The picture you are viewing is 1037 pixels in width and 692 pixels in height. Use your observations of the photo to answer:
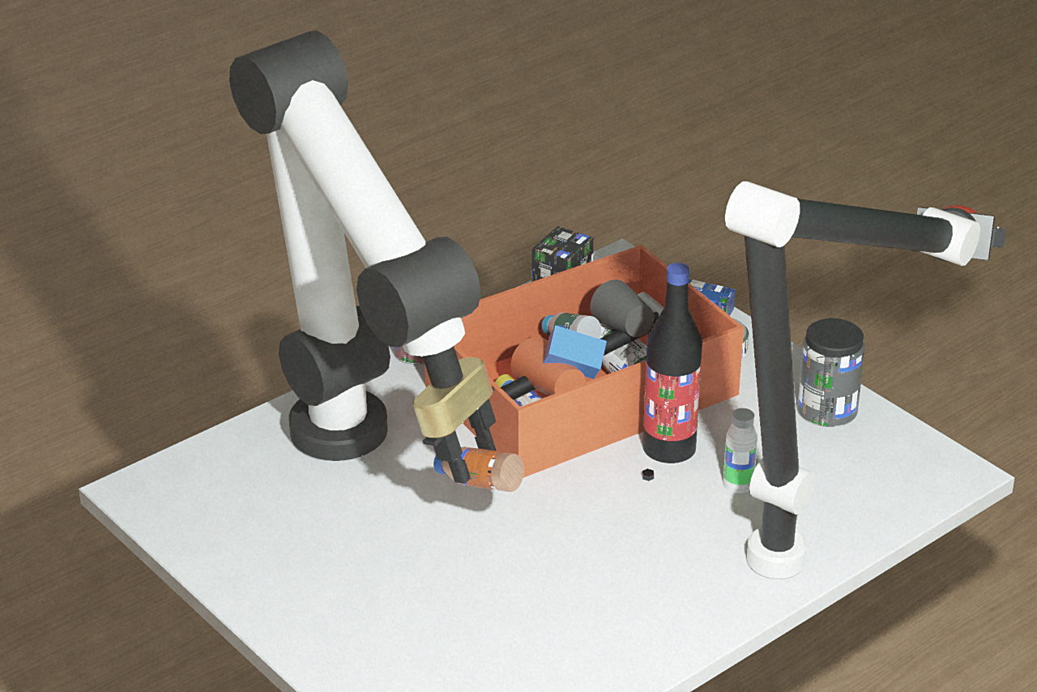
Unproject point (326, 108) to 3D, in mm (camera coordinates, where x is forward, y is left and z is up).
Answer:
(2855, 246, 306)

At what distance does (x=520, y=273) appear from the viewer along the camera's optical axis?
15.416 ft

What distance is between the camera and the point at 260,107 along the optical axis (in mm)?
2877

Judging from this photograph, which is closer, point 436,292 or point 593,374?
point 436,292

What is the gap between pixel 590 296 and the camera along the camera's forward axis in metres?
3.35

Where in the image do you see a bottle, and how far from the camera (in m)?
(672, 376), 3.032 m

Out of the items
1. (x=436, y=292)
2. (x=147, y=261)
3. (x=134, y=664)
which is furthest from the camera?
(x=147, y=261)

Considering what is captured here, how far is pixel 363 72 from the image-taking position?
5.44 metres

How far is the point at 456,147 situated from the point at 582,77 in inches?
17.94

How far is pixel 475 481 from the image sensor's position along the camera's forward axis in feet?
9.48

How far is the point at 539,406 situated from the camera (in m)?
3.04

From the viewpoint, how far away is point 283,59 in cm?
286.2

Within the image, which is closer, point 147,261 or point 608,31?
point 147,261

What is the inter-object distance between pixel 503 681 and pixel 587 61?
2.95 m

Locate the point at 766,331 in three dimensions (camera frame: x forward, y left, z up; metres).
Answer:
(2.637, -0.295, 0.017)

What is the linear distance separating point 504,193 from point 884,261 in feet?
2.82

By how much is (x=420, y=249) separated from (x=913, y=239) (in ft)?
2.01

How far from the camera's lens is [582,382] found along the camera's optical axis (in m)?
3.12
